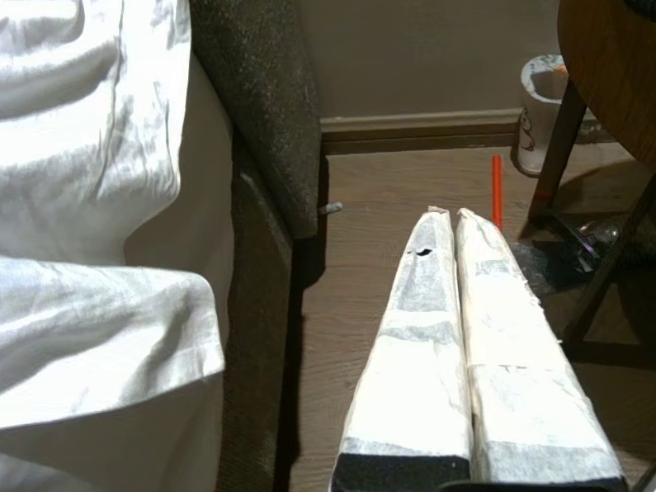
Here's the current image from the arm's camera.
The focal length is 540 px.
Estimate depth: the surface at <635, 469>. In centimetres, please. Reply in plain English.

About 61.9 centimetres from the camera.

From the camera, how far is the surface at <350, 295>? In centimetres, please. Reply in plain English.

Around 82.1 centimetres.

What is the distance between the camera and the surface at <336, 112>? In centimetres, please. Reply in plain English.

I'd estimate 89.5 centimetres.

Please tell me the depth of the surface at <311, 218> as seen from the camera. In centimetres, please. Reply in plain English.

72.5 centimetres or so.

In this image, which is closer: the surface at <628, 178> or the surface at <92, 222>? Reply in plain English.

The nearer one is the surface at <92, 222>.

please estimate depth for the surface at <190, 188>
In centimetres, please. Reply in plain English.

Approximately 41.4 centimetres.

